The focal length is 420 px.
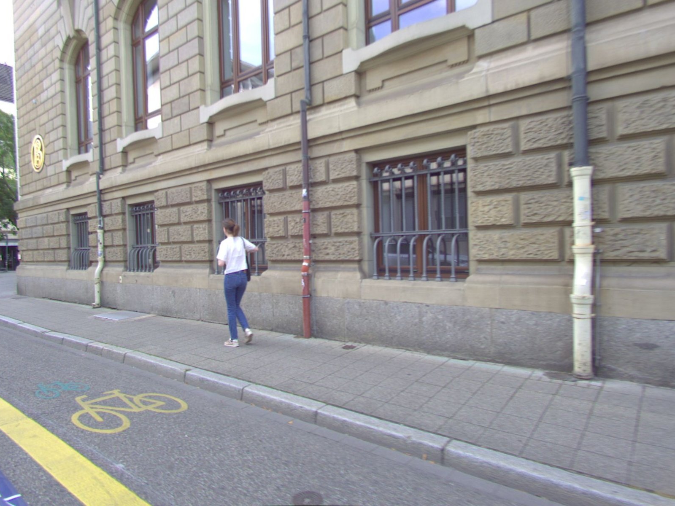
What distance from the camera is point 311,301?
636 cm

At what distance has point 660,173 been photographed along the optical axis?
4.11 meters

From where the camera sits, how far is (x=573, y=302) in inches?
173

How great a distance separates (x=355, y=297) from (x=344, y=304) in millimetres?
204

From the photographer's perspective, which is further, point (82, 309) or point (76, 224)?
point (76, 224)

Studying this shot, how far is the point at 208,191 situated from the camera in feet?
26.3

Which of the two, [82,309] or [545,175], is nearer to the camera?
[545,175]

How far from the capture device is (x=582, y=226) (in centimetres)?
441

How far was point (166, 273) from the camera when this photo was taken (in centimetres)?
881

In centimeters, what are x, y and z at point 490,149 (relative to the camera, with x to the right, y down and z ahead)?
(172, -113, 487)

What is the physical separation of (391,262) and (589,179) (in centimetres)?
243

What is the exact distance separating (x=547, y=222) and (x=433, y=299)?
1507mm

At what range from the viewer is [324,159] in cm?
628

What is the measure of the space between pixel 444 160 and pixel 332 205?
174 centimetres

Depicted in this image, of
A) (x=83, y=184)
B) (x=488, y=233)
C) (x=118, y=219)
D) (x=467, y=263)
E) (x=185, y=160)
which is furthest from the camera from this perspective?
(x=83, y=184)

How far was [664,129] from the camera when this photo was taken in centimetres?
407

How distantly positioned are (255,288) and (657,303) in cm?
463

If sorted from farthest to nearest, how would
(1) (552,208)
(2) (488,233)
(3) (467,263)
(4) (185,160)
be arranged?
(4) (185,160) > (3) (467,263) > (2) (488,233) > (1) (552,208)

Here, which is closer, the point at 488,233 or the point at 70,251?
the point at 488,233

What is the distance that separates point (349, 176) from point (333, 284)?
5.08ft

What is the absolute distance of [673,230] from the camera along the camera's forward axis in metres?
4.01

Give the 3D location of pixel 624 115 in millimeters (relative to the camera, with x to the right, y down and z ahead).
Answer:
(2712, -1270, 4163)

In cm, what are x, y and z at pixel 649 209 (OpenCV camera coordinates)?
(288, -39, 409)
